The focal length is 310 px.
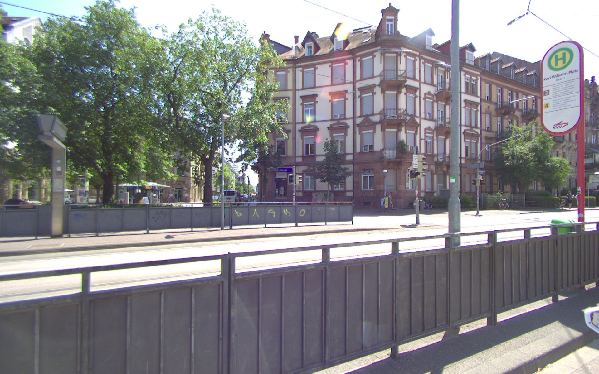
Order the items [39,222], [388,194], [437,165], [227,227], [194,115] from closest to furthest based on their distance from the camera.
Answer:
[39,222], [227,227], [194,115], [388,194], [437,165]

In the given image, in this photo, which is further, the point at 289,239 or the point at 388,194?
the point at 388,194

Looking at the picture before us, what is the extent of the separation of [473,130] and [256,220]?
111ft

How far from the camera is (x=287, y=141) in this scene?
34.4m

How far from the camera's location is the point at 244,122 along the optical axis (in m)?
19.1

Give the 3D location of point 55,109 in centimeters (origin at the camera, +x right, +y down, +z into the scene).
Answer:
(-1337, -418, 1670)

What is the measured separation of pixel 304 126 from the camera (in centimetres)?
3396

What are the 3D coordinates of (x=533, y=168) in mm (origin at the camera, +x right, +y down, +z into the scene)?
(24092, -2054, 31940)

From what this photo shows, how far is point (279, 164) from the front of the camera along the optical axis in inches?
1345

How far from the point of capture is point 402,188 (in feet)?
99.9

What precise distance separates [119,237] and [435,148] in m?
31.9

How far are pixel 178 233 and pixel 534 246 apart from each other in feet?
29.4

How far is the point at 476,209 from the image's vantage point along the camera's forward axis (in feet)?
89.9

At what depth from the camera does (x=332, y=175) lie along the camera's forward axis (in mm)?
28304

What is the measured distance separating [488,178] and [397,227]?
31661mm

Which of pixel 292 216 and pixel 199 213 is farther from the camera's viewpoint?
pixel 292 216

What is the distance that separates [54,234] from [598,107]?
255 feet

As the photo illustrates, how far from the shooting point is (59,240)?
8.13 m

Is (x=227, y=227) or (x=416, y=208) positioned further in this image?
(x=416, y=208)

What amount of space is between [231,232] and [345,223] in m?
5.36

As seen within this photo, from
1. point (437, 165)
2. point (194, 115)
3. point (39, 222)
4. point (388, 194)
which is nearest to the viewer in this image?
point (39, 222)

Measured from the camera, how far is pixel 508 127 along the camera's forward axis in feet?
118

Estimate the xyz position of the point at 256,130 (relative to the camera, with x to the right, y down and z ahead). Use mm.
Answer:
(-2719, -3399, 18389)
